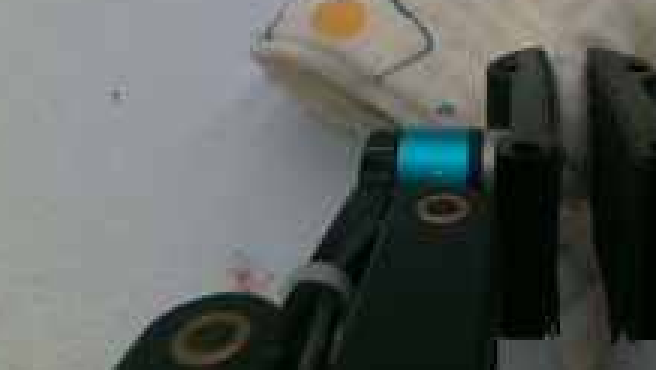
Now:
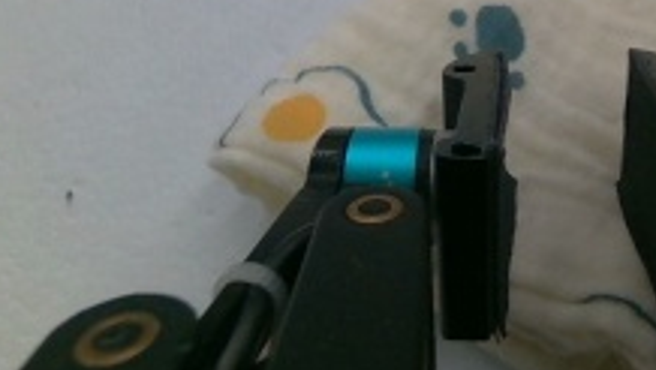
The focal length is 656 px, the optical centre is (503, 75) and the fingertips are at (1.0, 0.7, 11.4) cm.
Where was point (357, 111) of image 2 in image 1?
[389, 8]
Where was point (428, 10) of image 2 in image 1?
out of view
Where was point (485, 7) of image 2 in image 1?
out of view
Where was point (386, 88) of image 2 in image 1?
out of view
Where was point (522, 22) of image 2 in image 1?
out of view
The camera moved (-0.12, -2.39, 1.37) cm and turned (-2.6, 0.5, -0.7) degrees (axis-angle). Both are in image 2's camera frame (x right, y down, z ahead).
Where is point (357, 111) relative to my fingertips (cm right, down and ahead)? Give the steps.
Match in image 1: (389, 8)
Lens distortion: small
With the camera's turn undone = (389, 8) rotated by (2.6, -0.5, 0.7) degrees = (383, -24)
Shift in y = -24 − 111 = -135 px
Pixels from centre = -24 − 75 = -99 px
Depth = (focal length × move down − pixels from centre × move ahead) ÷ shift = (656 × (-2.39) − (-99) × 1.37) ÷ (-135) = (-1567.84 − (-135.63)) ÷ (-135) = -1432.21 ÷ (-135) = 10.6 cm
Right of the camera = (x − centre x) × depth ÷ focal length = (357 − 503) × 10.6 ÷ 656 = -2.4 cm
Down from the camera = (y − centre y) × depth ÷ focal length = (111 − 75) × 10.6 ÷ 656 = 0.6 cm
Offset = (right, down, depth) − fingertips = (-2.4, 0.6, 10.6) − (1.0, 0.7, 11.4) = (-3.4, -0.1, -0.8) cm
Between the fingers? maybe
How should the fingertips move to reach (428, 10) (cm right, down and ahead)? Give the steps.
Match in image 1: out of view, so can't triangulate
Depth ≈ 11.7 cm
Right of the camera = (x − centre x) × depth ÷ focal length = (428 − 503) × 11.7 ÷ 656 = -1.3 cm
Down from the camera = (y − centre y) × depth ÷ focal length = (10 − 75) × 11.7 ÷ 656 = -1.2 cm
Offset = (right, down, depth) − fingertips = (-1.3, -1.2, 11.7) − (1.0, 0.7, 11.4) = (-2.3, -1.9, 0.3) cm
Between the fingers? maybe
